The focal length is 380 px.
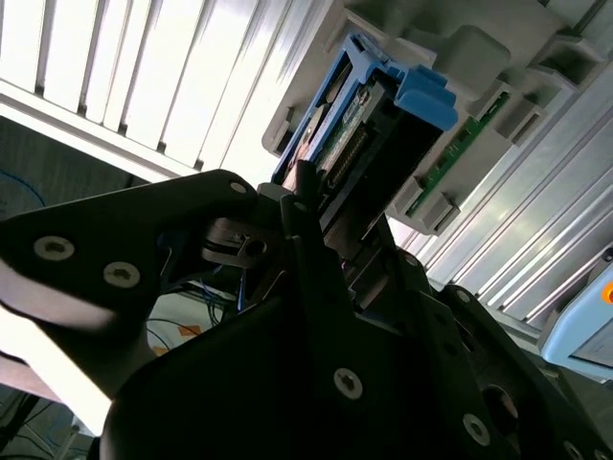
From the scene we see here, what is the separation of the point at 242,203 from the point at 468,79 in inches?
5.97

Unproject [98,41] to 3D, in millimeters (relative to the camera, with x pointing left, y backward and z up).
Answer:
(182, -329, 164)

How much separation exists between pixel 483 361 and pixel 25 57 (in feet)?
1.40

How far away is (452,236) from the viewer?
41.6 centimetres

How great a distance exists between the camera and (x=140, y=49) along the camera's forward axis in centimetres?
33.1

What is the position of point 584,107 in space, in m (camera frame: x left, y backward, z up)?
(-0.253, -0.340, 0.109)

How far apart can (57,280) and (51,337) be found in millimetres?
11

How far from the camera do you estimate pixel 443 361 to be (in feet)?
0.27

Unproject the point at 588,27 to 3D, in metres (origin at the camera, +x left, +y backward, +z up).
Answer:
(-0.231, -0.307, 0.164)

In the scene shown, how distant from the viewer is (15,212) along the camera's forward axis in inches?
55.40

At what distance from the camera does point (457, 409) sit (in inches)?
2.81

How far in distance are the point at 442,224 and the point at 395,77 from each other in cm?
26.8

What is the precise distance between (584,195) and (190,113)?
15.90 inches

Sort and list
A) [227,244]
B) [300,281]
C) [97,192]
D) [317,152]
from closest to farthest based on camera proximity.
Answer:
[300,281] < [227,244] < [317,152] < [97,192]

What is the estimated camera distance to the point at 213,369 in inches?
2.60

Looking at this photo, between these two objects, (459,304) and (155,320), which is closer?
(459,304)

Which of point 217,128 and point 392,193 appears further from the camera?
point 217,128

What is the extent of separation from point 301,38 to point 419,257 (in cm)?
26.0

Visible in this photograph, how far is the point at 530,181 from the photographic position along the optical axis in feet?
1.24

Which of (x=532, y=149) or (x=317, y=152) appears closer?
(x=317, y=152)

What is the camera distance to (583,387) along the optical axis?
180.9cm

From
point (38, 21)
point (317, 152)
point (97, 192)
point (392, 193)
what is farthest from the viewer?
point (97, 192)

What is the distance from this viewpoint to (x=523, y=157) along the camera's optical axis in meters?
0.37
